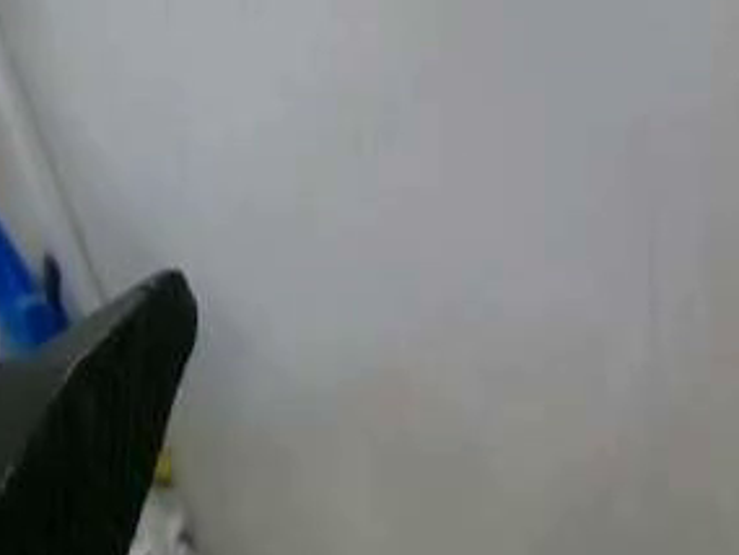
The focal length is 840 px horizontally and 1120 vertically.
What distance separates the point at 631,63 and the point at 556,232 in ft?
0.269

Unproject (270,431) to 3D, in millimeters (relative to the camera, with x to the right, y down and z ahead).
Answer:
(-59, 71, 524)

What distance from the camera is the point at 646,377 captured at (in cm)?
48.6

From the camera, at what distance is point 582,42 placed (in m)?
0.455

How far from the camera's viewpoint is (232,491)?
53.5 centimetres

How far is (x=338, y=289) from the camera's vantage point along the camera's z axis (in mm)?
500

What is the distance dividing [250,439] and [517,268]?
7.17 inches

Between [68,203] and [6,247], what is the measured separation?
0.067 m

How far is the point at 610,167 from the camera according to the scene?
0.466 meters

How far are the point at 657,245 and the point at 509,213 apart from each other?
8.6 centimetres

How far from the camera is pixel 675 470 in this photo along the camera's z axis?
0.494m

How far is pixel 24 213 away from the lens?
488 millimetres

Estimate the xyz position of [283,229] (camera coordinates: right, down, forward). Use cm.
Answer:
(-4.8, -2.1, 49.8)

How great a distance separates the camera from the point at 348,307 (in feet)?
1.646

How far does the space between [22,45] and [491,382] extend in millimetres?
306

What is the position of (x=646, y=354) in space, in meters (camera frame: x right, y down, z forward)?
(0.165, 0.034, 0.483)

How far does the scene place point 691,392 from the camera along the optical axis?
484mm

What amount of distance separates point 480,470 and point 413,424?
4.7cm
